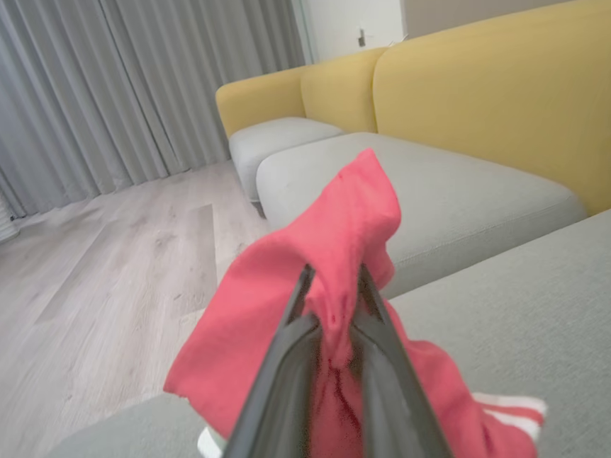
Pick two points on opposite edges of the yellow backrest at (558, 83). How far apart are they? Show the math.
Actual span ≈ 44.8 cm
Endpoints: (543, 8), (583, 202)
Span in pixels = sqrt((583 - 543)^2 + (202 - 8)^2) = 198 px
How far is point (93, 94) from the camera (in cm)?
288.9
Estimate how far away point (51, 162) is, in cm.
296.5
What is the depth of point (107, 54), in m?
2.826
